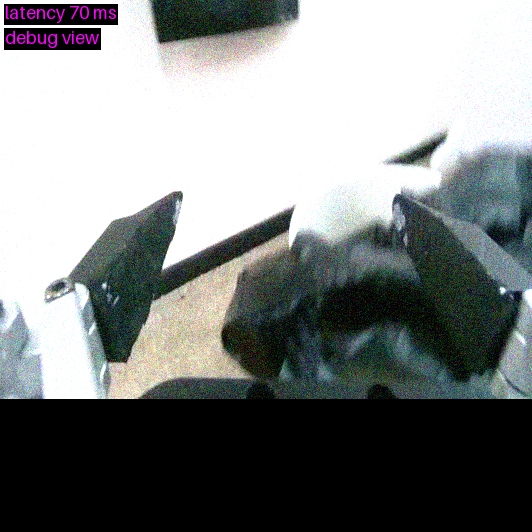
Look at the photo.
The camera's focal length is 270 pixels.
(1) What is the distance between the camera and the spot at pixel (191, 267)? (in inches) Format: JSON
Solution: {"answer_in": 26.0}
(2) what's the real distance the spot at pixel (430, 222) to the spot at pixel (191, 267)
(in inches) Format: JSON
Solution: {"answer_in": 24.4}
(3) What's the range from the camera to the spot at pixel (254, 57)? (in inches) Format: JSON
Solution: {"answer_in": 22.3}
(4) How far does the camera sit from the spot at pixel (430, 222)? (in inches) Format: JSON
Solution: {"answer_in": 4.0}
